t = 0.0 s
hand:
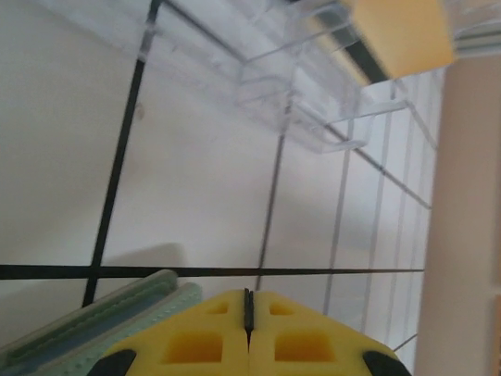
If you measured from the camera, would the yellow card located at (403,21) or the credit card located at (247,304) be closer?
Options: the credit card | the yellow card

the credit card

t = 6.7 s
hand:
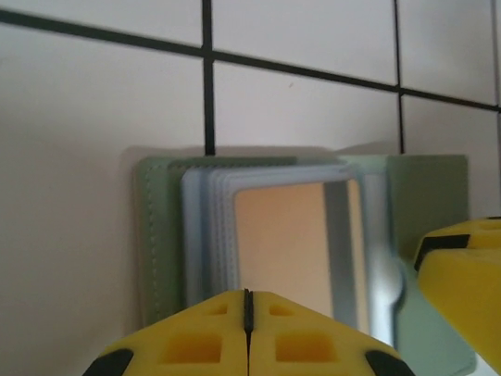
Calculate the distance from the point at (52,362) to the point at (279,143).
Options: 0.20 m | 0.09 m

0.09 m

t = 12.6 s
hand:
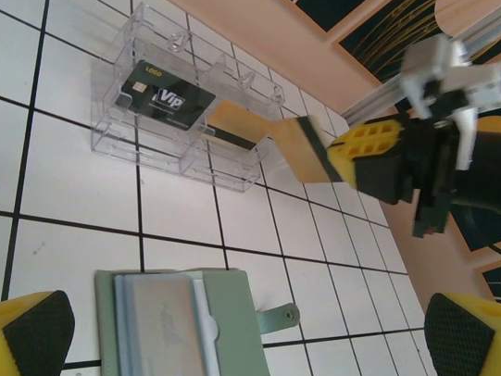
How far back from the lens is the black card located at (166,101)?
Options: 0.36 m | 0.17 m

0.36 m

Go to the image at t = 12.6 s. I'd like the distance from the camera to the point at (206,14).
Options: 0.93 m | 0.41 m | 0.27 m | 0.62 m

0.62 m

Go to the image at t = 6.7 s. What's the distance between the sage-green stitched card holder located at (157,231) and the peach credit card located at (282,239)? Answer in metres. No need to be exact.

0.04 m

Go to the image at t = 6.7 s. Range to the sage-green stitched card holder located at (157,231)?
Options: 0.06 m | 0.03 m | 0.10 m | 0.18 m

0.10 m

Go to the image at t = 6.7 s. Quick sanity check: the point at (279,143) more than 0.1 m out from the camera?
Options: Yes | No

Yes

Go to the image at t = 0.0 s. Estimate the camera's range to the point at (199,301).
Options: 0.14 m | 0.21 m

0.14 m

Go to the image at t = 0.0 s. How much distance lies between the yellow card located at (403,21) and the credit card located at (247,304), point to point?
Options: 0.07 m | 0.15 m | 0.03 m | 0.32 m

0.15 m

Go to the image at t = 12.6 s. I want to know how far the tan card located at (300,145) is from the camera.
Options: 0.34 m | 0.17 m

0.34 m

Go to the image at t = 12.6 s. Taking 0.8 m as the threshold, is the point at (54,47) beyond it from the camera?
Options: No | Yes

No

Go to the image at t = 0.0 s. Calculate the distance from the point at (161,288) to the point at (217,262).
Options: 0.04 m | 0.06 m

0.04 m

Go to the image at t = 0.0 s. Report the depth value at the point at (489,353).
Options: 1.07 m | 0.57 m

0.57 m

